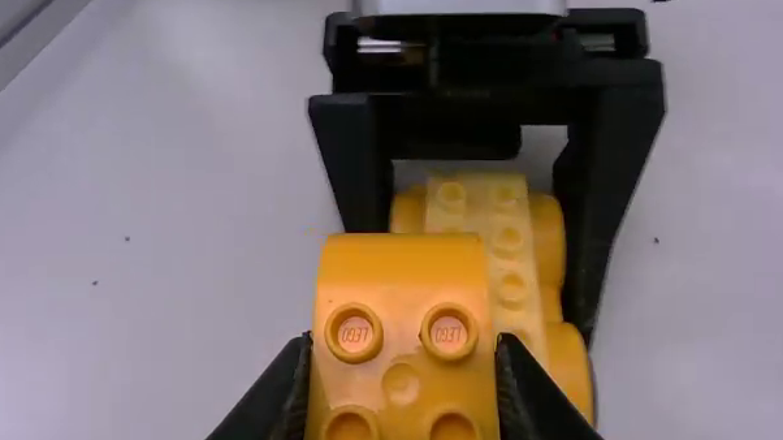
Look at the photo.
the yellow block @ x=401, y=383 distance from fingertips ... 0.3 inches
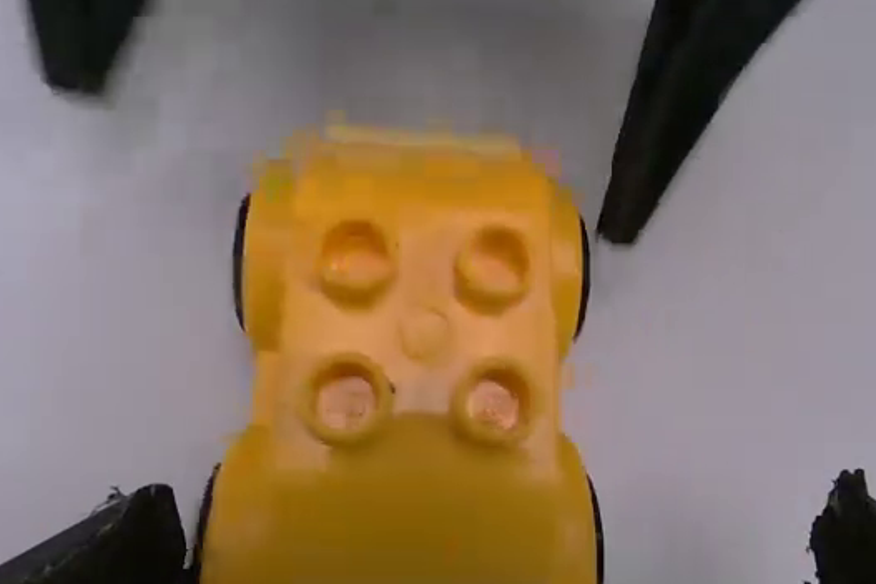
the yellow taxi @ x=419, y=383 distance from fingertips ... 1.1 inches
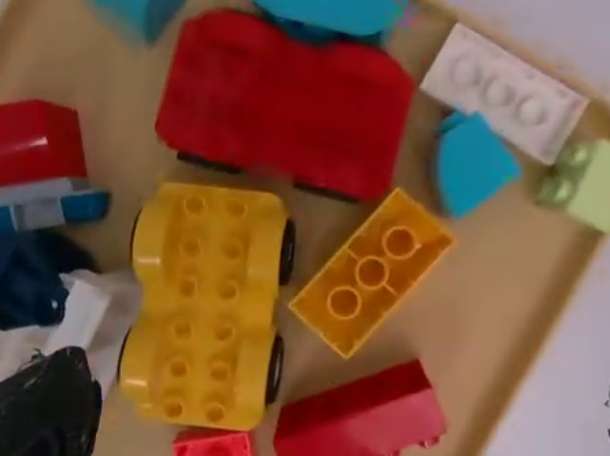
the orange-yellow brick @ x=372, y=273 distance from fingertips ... 4.7 inches
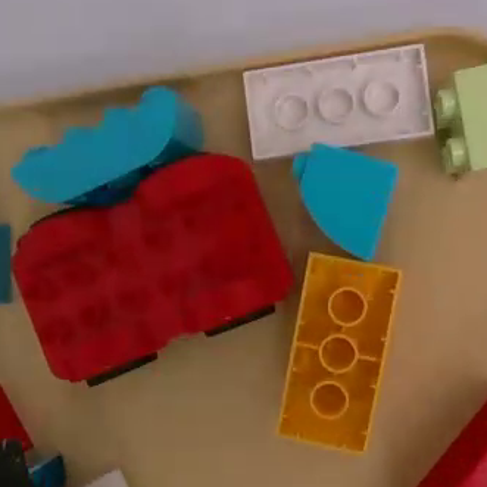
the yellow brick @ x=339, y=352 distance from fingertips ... 4.1 inches
